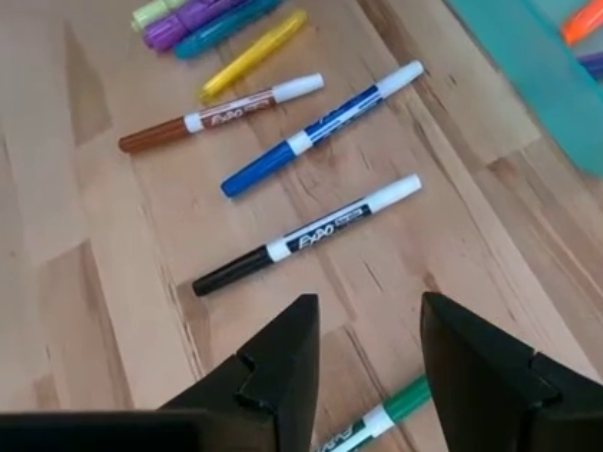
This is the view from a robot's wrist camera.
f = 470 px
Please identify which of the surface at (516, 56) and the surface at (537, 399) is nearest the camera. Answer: surface at (537, 399)
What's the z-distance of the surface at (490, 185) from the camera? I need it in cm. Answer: 24.0
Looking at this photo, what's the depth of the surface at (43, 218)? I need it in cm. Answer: 31.2
